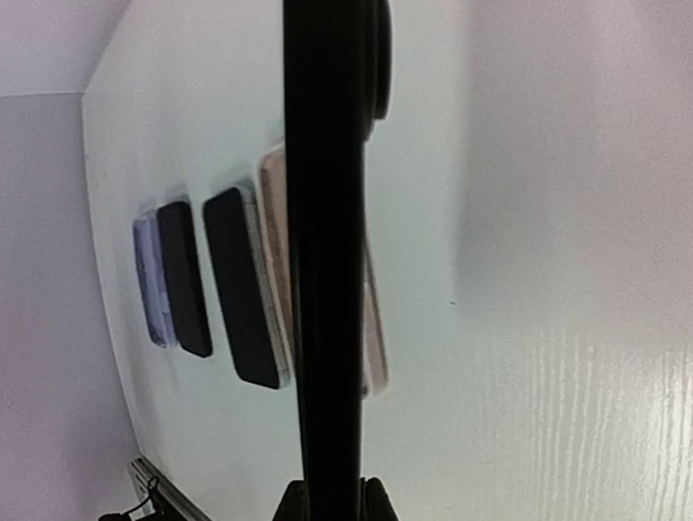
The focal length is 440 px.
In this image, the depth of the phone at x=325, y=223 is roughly 4.8cm.
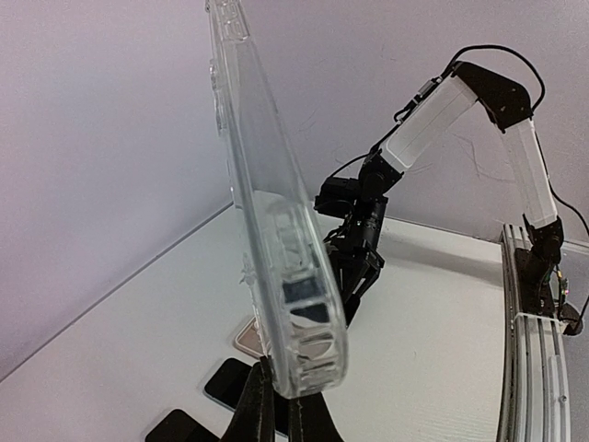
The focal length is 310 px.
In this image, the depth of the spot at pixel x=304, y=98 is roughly 77.0cm.
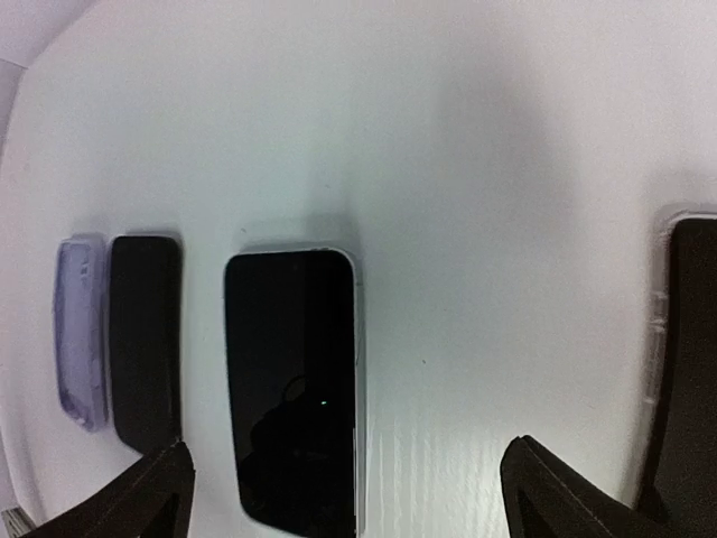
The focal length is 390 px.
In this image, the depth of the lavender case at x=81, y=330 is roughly 25.2cm.
